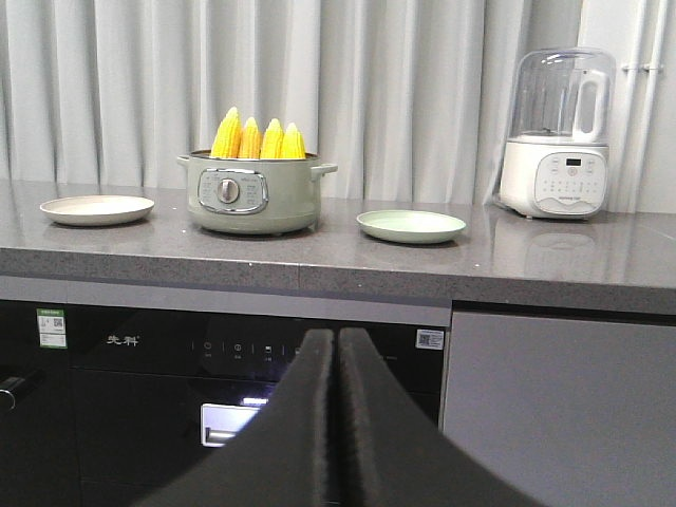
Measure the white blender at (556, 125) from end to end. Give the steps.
Actual span ≈ 35.8 cm
Edge pixels: (551, 217), (562, 49)
Span in pixels = √((562 − 551)² + (217 − 49)²) = 168 px
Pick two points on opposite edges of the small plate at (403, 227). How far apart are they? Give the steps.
Actual span ≈ 18.2 cm
Edge pixels: (360, 227), (465, 227)
Span in pixels = 465 − 360 = 105 px
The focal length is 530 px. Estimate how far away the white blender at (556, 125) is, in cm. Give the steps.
Depth = focal length × actual span / span in pixels = 530 × 35.8 / 168 = 112.9 cm
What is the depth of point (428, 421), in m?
0.082
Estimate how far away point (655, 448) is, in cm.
79.6
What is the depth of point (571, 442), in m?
0.807
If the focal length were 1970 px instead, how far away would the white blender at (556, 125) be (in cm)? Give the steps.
Depth = focal length × actual span / span in pixels = 1970 × 35.8 / 168 = 419.8 cm
